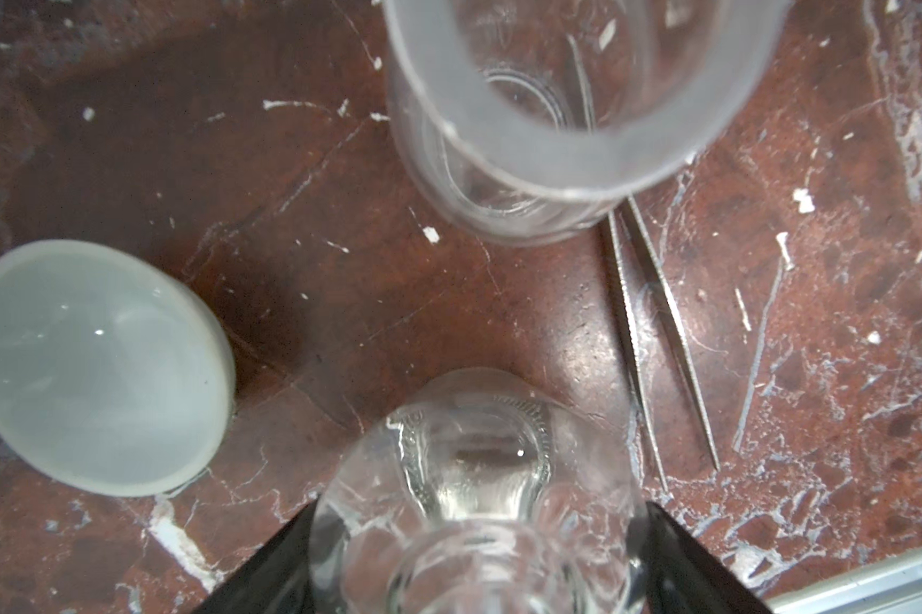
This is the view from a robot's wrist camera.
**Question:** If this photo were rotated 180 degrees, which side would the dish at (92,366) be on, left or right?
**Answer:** Right

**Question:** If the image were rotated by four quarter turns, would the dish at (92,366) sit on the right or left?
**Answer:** Left

